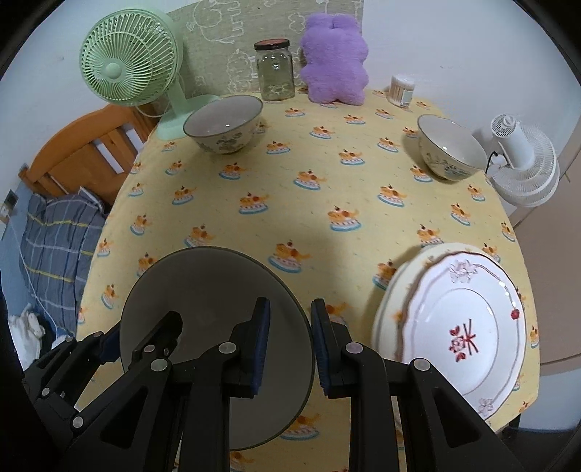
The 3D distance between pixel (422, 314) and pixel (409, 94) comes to 47 cm.
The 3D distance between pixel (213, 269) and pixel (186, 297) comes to 3 cm.
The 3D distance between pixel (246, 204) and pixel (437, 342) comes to 27 cm.
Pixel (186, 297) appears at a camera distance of 13 cm.
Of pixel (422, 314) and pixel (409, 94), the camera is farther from pixel (409, 94).
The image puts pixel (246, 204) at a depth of 28 cm.
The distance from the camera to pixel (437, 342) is 17 cm.
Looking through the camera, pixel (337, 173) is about 30 cm away.
